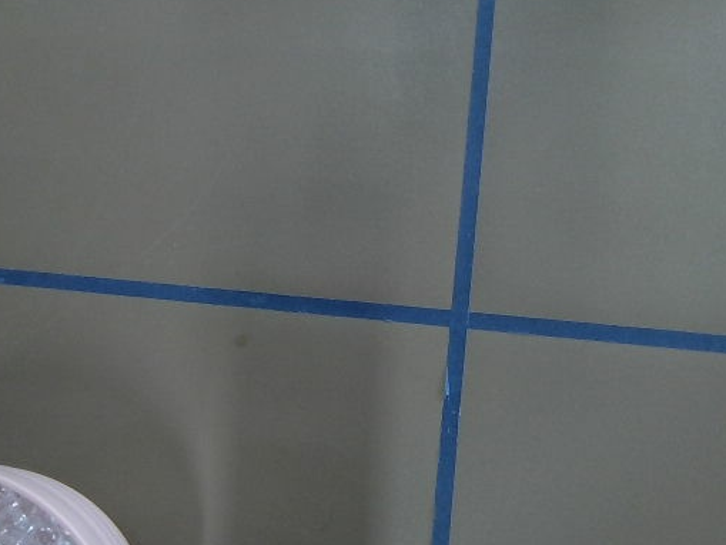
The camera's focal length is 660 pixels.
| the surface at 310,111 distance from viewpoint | 41.2 cm. |
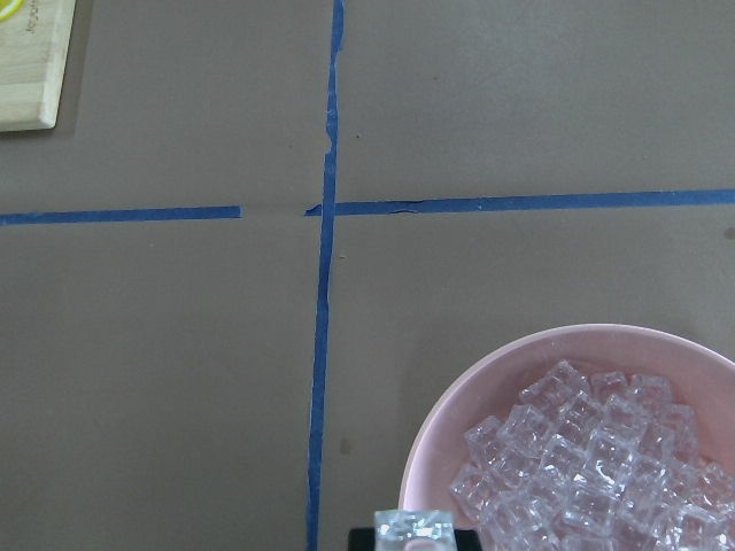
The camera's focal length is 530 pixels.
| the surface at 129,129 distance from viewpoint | 45.9 cm. |
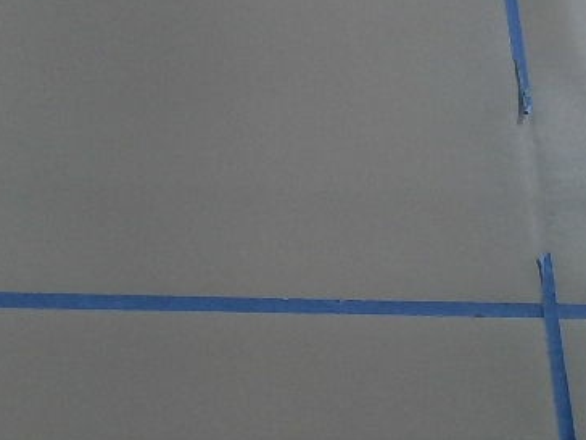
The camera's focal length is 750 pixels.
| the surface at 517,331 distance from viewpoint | 45.0 cm. |
